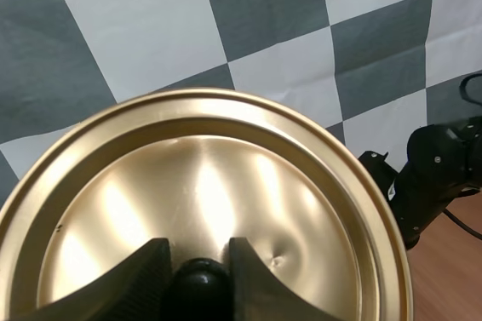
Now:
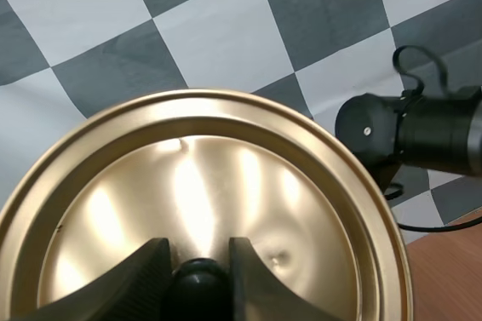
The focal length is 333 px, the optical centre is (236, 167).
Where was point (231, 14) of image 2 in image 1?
out of view
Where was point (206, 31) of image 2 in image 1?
[124, 0]
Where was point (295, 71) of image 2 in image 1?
[228, 62]
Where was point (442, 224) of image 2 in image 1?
hidden
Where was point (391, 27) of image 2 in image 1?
[331, 26]
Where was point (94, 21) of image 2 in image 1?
out of view
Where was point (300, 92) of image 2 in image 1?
[232, 85]
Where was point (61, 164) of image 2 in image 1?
moved
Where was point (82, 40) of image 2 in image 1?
out of view
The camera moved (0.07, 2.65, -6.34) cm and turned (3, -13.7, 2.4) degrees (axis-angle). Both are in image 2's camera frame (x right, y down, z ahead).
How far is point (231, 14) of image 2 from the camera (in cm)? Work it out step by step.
In image 1: out of view, so can't triangulate
Depth: about 47.4 cm
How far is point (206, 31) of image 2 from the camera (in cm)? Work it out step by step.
In image 1: (124, 0)
Lens distortion: small
Corrected for the turn = (124, 0) rotated by (-3, 13.7, -2.4) degrees = (203, 32)
Disparity in x = 203 - 206 = -3 px, too small to triangulate
Depth: about 47.9 cm
